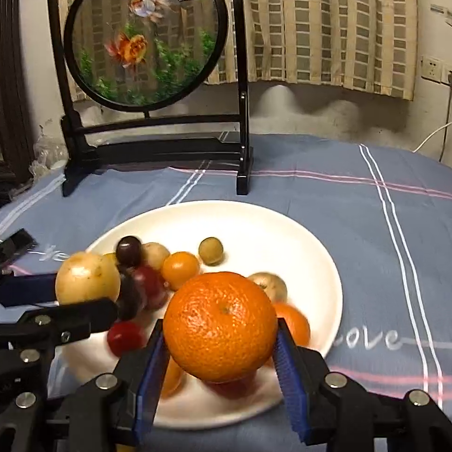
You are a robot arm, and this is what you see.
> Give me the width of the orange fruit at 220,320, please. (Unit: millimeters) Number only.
42
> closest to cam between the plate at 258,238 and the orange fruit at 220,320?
orange fruit
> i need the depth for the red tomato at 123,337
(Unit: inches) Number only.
8.0
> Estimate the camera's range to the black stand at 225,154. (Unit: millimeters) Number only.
468
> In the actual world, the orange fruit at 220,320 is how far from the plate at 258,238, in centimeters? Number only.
21.9
